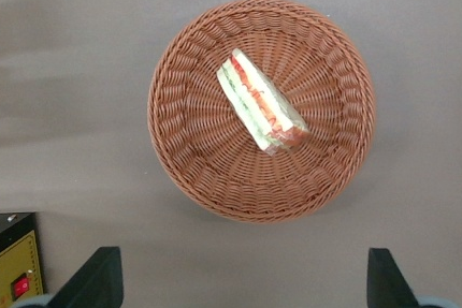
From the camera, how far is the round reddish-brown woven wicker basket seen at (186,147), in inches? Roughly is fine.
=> It's 23 inches away.
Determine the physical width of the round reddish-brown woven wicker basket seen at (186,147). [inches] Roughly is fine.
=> It's about 11 inches across.
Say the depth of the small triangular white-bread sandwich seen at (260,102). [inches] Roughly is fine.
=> Around 19 inches.
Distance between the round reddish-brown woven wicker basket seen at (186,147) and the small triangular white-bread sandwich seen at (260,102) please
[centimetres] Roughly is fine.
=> Best guess: 15 centimetres.
